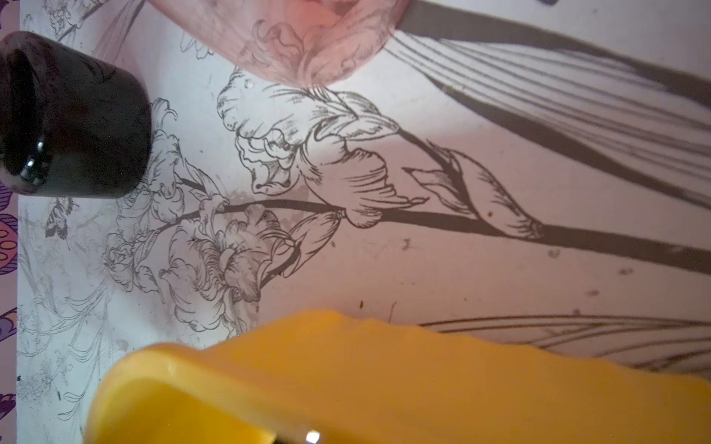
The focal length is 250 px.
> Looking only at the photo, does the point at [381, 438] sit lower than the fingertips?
yes
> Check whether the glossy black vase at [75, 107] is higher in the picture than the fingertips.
yes
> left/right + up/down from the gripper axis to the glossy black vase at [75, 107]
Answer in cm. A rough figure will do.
left 16 cm, up 8 cm
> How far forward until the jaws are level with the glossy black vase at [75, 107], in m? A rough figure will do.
0.09 m
